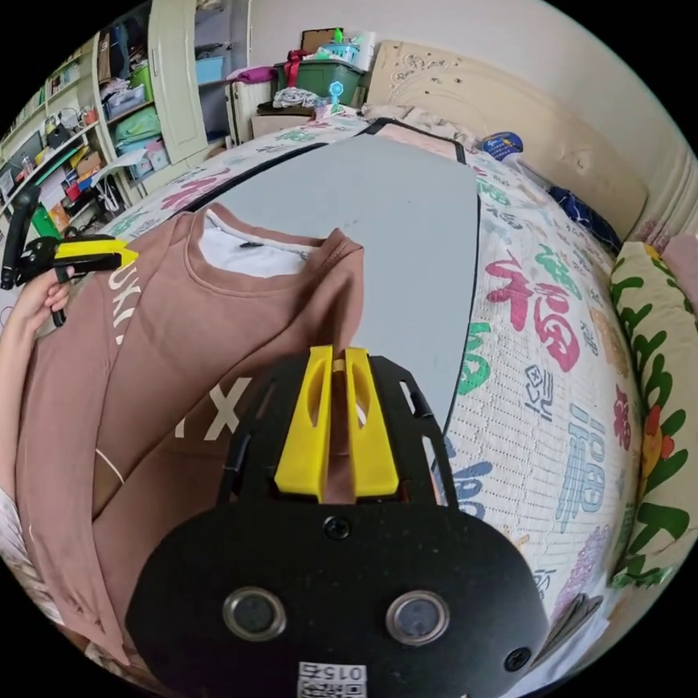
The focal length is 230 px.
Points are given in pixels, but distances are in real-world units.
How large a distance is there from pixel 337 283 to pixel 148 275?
0.32 m

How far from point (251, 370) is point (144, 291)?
253 millimetres

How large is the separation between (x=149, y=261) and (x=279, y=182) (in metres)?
0.38

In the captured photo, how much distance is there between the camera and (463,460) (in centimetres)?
23.3

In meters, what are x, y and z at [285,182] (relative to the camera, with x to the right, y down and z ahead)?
(-0.159, -0.428, 0.484)

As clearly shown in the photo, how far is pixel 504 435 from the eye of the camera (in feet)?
0.83

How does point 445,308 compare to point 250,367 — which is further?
point 445,308

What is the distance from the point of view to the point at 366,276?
335 millimetres

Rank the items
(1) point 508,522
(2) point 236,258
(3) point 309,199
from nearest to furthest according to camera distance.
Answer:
(1) point 508,522, (2) point 236,258, (3) point 309,199

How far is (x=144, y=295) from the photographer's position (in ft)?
0.87

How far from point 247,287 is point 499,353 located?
14.92 inches

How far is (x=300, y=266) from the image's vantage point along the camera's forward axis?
12.11 inches

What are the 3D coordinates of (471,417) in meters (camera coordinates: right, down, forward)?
(0.158, 0.086, 0.259)

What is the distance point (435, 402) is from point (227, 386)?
0.23 meters

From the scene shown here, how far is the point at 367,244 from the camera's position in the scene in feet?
1.23

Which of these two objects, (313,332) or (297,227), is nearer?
(313,332)

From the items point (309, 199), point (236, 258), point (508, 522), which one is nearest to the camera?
point (508, 522)

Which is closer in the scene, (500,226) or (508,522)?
(508,522)

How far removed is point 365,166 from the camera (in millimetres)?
584

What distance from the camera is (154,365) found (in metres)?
0.22

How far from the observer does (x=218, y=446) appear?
0.18 metres

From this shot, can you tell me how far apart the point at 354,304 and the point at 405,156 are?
0.88 meters

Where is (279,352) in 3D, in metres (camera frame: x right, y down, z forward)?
(-0.077, 0.003, 0.244)
